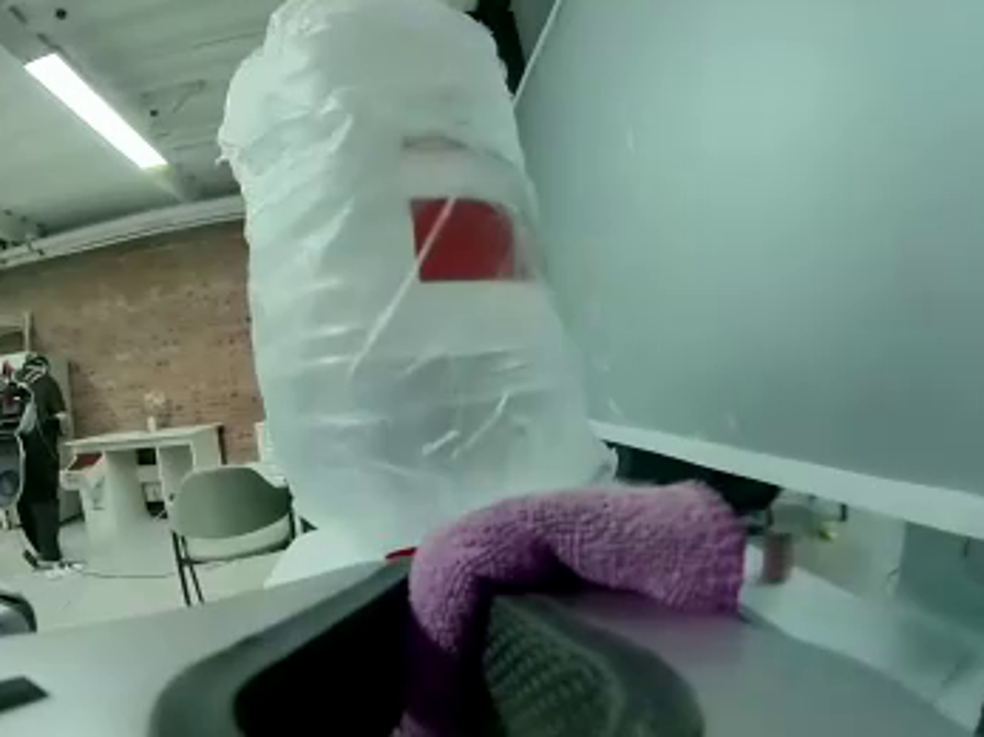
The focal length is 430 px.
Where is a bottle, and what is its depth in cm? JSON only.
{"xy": [392, 316], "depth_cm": 25.5}
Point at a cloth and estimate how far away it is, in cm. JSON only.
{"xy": [526, 545], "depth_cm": 8.3}
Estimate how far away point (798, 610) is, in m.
0.68
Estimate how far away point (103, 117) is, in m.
1.75
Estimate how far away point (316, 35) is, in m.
0.25
